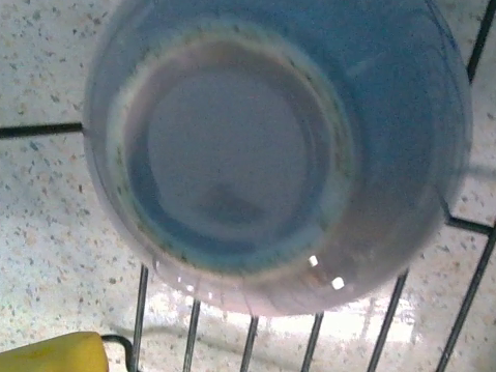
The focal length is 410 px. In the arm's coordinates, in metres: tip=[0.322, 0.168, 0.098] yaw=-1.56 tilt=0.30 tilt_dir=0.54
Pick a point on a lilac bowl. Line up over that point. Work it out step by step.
Lilac bowl: pixel (279, 125)
Where the gripper would land: (336, 241)
Gap right in the picture ≈ -0.006 m
Gap up in the picture ≈ 0.051 m
Picture right, in the arm's axes = (cos(yaw), sin(yaw)) = (cos(-1.56), sin(-1.56)) = (0.011, -1.000)
Picture up, in the arm's axes = (-sin(yaw), cos(yaw)) = (1.000, 0.011)
Move = gap right · picture right + gap up · picture up = -0.006 · (0.011, -1.000) + 0.051 · (1.000, 0.011) = (0.051, 0.007) m
Goal = tip + move = (0.322, 0.168) + (0.051, 0.007) = (0.373, 0.175) m
Length of the move = √(0.051² + 0.007²) = 0.051 m
Lined up before the move (within 0.02 m)? 0.051 ≥ 0.02, so no
